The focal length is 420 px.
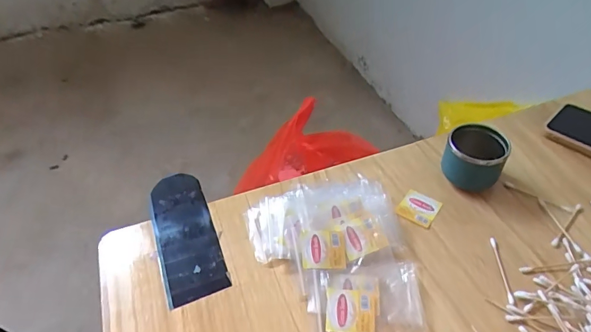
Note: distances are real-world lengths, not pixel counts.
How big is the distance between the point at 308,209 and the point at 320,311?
4.22 inches

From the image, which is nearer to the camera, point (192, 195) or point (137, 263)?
point (137, 263)

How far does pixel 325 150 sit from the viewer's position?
0.807m

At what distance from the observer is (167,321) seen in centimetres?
38.1

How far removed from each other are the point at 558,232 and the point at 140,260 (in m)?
0.432

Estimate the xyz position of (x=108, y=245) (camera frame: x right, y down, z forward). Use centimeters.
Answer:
(-19.6, 8.3, 44.2)

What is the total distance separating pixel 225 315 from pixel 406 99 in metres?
1.282

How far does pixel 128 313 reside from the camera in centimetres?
38.3

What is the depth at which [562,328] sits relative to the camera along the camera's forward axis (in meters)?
0.357

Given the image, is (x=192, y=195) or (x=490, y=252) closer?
(x=490, y=252)

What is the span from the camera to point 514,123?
0.565 metres

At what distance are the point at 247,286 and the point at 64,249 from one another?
0.890m

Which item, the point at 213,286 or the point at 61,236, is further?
the point at 61,236

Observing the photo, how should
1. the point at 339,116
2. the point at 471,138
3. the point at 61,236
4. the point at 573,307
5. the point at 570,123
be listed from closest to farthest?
the point at 573,307
the point at 471,138
the point at 570,123
the point at 61,236
the point at 339,116

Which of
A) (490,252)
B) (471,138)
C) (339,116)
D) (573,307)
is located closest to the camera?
(573,307)

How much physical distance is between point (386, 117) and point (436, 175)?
1.005 metres

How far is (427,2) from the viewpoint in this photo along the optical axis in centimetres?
119.7

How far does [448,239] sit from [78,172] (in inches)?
47.05

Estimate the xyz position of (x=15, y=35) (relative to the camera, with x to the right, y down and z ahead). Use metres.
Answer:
(-1.344, -0.627, 2.019)

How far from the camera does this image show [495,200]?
1.567ft

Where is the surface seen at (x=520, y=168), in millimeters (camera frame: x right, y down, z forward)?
(271, 4, 507)

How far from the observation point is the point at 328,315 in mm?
374

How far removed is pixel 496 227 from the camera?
45.1 centimetres
